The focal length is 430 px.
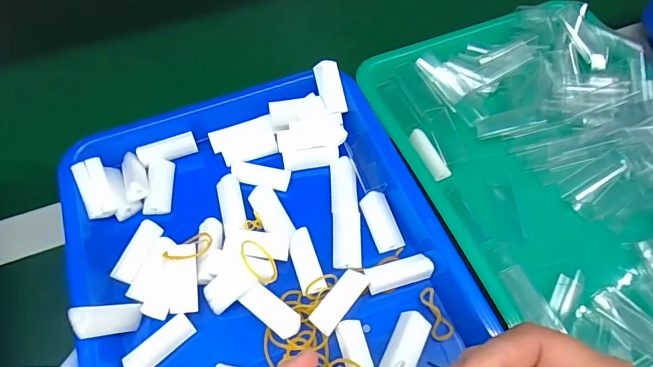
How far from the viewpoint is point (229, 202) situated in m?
0.335

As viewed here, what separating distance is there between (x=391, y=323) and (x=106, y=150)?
0.849 feet

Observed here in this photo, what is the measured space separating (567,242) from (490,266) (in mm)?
74

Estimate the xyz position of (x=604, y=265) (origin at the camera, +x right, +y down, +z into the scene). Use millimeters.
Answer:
(205, 61, 317)

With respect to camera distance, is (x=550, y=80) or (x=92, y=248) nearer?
(x=92, y=248)

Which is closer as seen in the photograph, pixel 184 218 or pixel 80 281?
pixel 80 281

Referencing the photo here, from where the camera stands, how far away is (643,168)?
0.332 meters

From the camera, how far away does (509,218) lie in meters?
0.326

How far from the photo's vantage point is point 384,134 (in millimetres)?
351

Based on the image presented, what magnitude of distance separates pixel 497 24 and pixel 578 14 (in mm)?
74

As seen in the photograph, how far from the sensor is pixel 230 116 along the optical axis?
14.98 inches

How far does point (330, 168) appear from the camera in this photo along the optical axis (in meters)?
0.354

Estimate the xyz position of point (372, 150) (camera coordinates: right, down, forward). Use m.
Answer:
(0.037, -0.027, 0.352)

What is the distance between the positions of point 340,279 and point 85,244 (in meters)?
0.183

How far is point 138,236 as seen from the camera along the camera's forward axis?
1.050 ft

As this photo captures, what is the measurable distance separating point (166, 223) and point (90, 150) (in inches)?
3.36

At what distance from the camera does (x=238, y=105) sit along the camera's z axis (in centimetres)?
38.0

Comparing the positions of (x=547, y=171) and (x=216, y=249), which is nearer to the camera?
(x=216, y=249)

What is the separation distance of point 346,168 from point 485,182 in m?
0.113

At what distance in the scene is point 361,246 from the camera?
0.324 metres

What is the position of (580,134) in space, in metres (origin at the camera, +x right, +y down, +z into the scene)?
(0.214, -0.042, 0.363)
